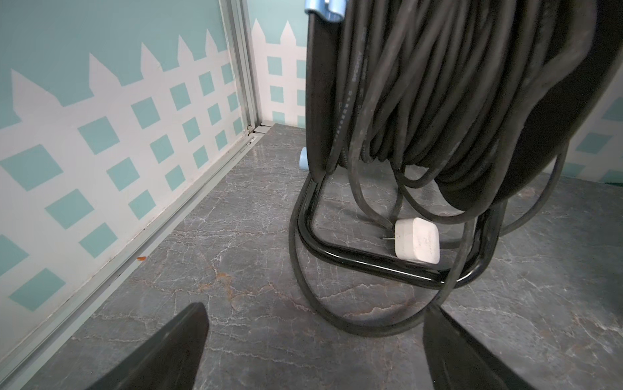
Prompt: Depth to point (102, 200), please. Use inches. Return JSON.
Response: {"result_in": 10.3}

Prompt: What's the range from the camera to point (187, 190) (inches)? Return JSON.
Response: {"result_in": 14.8}

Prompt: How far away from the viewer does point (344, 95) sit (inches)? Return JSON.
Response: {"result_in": 5.4}

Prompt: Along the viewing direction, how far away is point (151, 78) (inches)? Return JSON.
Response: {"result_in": 11.2}

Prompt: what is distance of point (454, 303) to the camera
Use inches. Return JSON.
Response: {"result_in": 8.1}

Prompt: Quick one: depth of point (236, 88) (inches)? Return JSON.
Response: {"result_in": 17.7}

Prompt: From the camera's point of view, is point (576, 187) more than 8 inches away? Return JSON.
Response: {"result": true}

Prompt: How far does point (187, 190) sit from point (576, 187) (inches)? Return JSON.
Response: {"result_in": 23.7}

